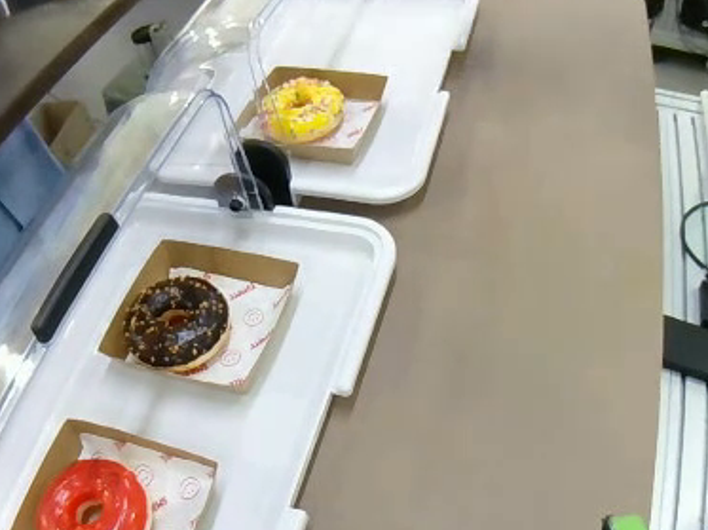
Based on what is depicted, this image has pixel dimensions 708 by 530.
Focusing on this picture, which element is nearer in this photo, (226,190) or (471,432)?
(471,432)

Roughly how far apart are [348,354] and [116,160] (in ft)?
0.757

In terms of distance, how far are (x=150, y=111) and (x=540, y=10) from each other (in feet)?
2.021

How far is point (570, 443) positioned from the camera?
1.636 feet

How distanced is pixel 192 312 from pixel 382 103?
1.099ft

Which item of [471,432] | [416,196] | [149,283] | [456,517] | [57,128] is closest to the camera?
[456,517]

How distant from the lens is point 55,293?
1.229 feet

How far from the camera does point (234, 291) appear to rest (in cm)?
60.6

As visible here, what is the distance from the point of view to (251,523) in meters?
0.466

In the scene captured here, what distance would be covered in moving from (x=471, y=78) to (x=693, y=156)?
37.2 centimetres

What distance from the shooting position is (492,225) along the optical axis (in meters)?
0.645

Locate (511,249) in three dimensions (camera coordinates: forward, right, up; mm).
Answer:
(626, 145, 16)

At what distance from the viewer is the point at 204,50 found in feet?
1.858

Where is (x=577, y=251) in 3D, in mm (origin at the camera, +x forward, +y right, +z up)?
(618, 208, 15)

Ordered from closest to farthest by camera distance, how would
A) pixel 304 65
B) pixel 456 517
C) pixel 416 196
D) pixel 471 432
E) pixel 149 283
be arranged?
pixel 456 517
pixel 471 432
pixel 149 283
pixel 416 196
pixel 304 65

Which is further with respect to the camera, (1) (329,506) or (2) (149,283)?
(2) (149,283)

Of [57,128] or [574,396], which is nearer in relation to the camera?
[574,396]

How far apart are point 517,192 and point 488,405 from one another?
0.239 meters

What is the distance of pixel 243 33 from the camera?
22.66 inches

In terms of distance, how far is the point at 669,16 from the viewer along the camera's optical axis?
7.618 ft

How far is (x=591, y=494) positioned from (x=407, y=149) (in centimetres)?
39.4

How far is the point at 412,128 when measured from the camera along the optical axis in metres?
0.732

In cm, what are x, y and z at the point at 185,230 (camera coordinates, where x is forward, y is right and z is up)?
(65.3, -16.3, 3.5)
